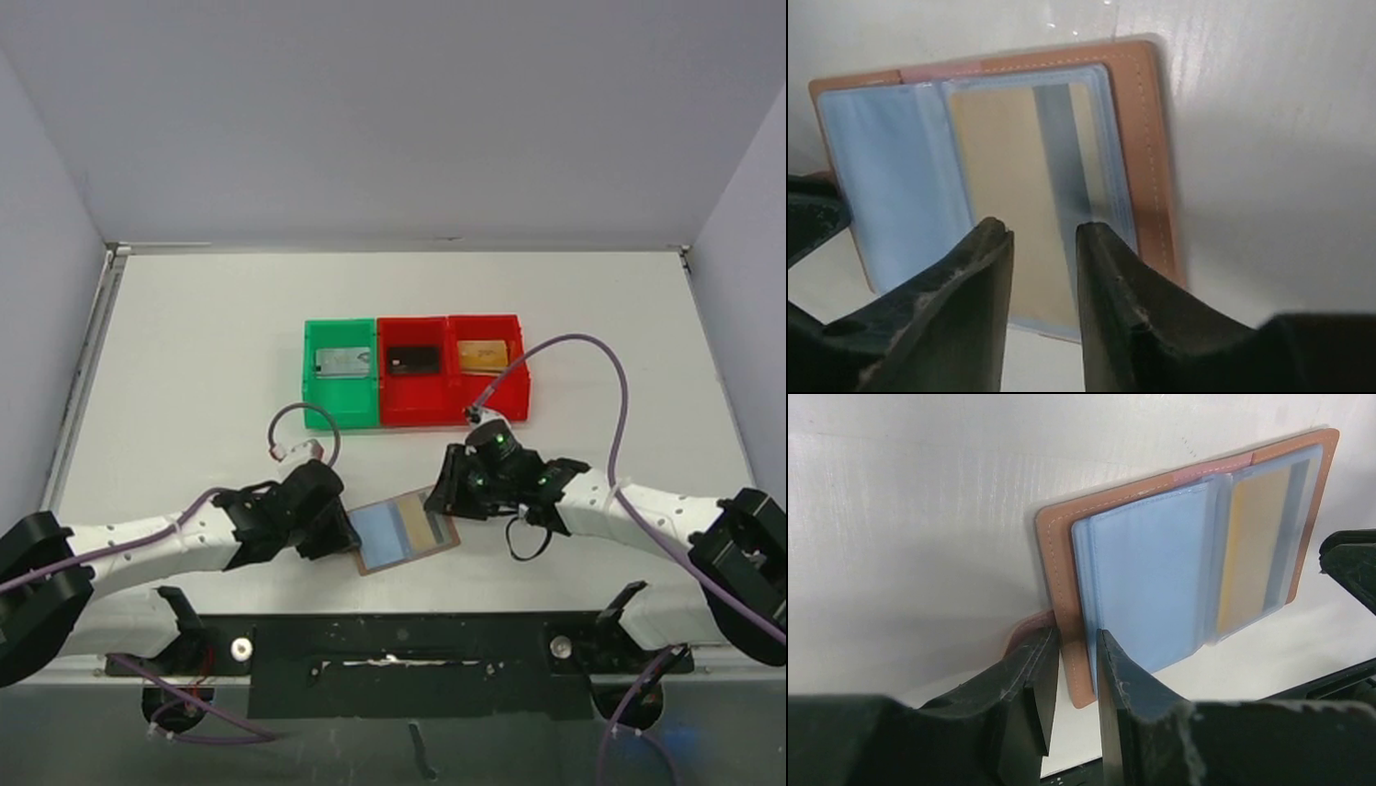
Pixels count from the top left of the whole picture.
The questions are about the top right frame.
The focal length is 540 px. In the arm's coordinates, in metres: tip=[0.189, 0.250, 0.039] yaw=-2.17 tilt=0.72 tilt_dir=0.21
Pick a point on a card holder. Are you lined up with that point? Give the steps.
Card holder: pixel (1144, 153)
Spot straight below the gripper: (1086, 196)
Gap right in the image ≈ 0.018 m
Gap up in the image ≈ 0.018 m
Image right, in the arm's axes = (cos(yaw), sin(yaw)) = (cos(-2.17), sin(-2.17)) = (-0.564, -0.826)
Image up, in the arm's axes = (-sin(yaw), cos(yaw)) = (0.826, -0.564)
Move = gap right × image right + gap up × image up = 0.018 × (-0.564, -0.826) + 0.018 × (0.826, -0.564) = (0.005, -0.025) m
New position = tip + move = (0.189, 0.250) + (0.005, -0.025) = (0.194, 0.225) m
Distance to move = √(0.005² + (-0.025)²) = 0.025 m
Lined up (within 0.02 m)? 0.025 ≥ 0.02, so no
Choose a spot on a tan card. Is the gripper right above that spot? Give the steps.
Tan card: pixel (1008, 181)
Spot straight below the gripper: (1086, 196)
Gap right in the image ≈ -0.030 m
Gap up in the image ≈ -0.002 m
Image right, in the arm's axes = (cos(yaw), sin(yaw)) = (cos(-2.17), sin(-2.17)) = (-0.564, -0.826)
Image up, in the arm's axes = (-sin(yaw), cos(yaw)) = (0.826, -0.564)
Move = gap right × image right + gap up × image up = -0.030 × (-0.564, -0.826) + (-0.002) × (0.826, -0.564) = (0.015, 0.026) m
New position = tip + move = (0.189, 0.250) + (0.015, 0.026) = (0.204, 0.276) m
Distance to move = √(0.015² + 0.026²) = 0.030 m
Lined up (within 0.02 m)? 0.030 ≥ 0.02, so no
